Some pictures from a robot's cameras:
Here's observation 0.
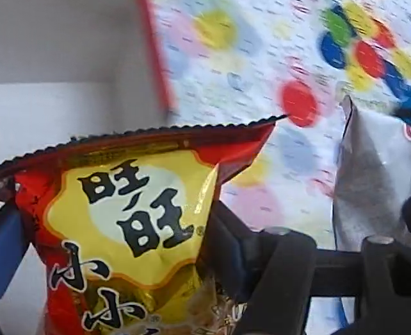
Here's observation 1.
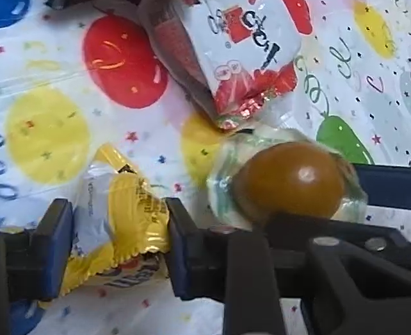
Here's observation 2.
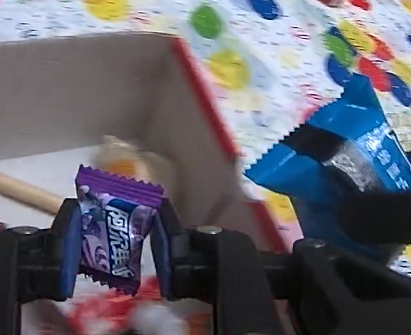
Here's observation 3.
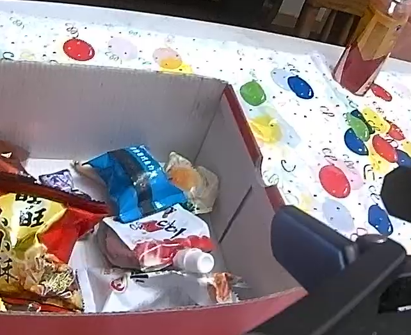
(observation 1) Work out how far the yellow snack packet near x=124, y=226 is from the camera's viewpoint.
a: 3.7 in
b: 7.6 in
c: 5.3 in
c: 5.3 in
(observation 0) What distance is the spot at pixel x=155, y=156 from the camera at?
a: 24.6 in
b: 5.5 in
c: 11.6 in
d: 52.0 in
b: 5.5 in
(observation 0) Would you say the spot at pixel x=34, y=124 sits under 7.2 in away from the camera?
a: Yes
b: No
b: No
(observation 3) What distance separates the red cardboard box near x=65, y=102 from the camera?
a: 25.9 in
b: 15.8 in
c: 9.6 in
b: 15.8 in
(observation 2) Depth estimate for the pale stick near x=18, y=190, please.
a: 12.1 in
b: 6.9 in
a: 12.1 in
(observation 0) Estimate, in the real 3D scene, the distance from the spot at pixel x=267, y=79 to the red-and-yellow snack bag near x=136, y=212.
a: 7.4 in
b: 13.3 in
b: 13.3 in
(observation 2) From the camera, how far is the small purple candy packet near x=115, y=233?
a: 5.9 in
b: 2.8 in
a: 5.9 in
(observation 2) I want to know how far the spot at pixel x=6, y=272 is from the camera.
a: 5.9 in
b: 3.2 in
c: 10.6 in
b: 3.2 in
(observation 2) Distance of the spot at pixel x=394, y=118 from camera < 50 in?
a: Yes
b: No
a: Yes
